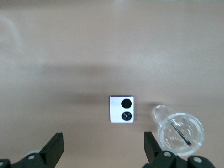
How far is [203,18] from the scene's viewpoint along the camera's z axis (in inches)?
15.59

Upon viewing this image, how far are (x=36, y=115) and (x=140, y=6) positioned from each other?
48.2 cm

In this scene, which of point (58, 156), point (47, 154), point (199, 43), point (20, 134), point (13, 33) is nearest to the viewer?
point (47, 154)

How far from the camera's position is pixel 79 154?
469mm

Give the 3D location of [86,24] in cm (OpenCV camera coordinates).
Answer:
(-7.7, -18.3, 42.0)

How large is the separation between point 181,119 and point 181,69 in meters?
0.19

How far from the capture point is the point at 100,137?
45.8 centimetres

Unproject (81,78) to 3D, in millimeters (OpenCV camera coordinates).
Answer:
(-96, -17, 440)

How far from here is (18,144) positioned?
0.48 metres

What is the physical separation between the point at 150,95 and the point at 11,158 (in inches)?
20.87

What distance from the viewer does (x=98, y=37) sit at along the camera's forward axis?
422 millimetres

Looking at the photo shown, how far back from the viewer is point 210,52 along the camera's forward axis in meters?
0.41

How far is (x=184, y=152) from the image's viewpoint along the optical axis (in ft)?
0.98

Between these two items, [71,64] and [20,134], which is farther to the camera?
[20,134]

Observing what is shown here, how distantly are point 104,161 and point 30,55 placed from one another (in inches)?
17.01

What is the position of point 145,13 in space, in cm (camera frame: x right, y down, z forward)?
(9.9, -20.8, 40.6)

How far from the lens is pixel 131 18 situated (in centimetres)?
41.0

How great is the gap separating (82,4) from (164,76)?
333 millimetres

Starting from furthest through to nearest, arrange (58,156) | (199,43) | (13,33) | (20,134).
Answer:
(20,134), (13,33), (199,43), (58,156)

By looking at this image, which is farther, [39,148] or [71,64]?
[39,148]

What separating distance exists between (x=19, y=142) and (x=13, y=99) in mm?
154

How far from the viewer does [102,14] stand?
41.4cm
